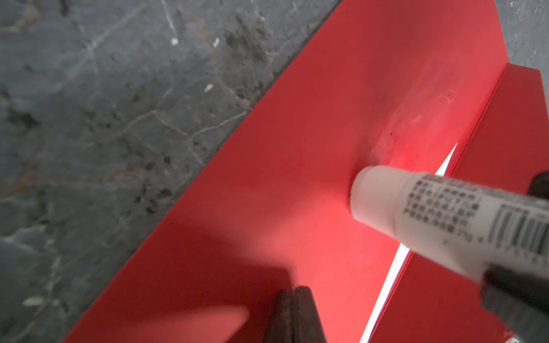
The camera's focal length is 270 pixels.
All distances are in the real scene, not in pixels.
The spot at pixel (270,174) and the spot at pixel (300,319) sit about 41 mm from each other.
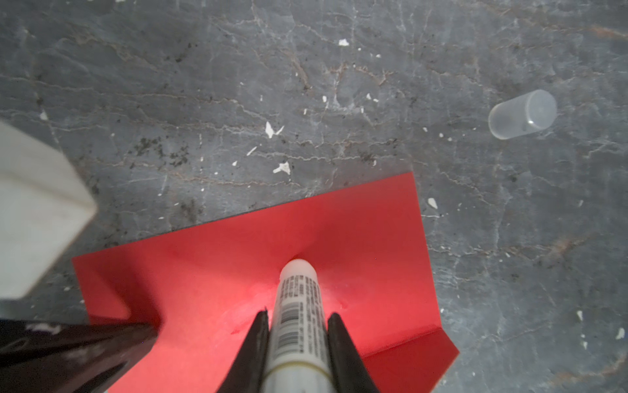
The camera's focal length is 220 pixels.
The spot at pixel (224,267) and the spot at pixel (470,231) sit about 179 mm from each other.
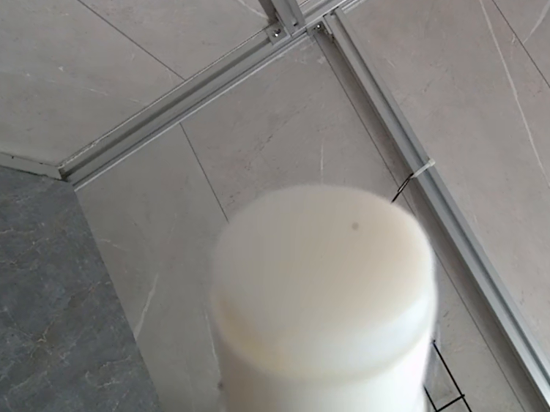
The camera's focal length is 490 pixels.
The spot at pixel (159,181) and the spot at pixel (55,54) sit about 262 mm from each other.
